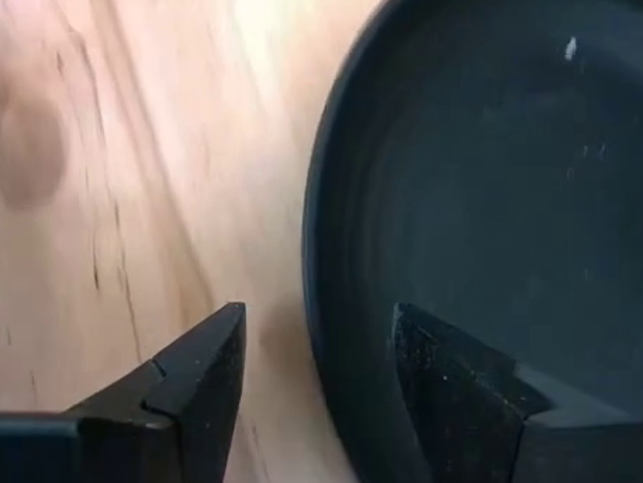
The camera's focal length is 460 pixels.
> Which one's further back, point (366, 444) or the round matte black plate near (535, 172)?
The round matte black plate near (535, 172).
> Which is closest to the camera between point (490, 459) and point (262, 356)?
Point (490, 459).
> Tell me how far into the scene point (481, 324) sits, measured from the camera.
~13.6 cm.
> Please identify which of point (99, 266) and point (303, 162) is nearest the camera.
Point (99, 266).
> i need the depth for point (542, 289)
~14.2 cm.
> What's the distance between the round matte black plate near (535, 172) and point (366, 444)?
~9.4 cm.
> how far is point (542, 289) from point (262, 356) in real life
~8.7 cm.
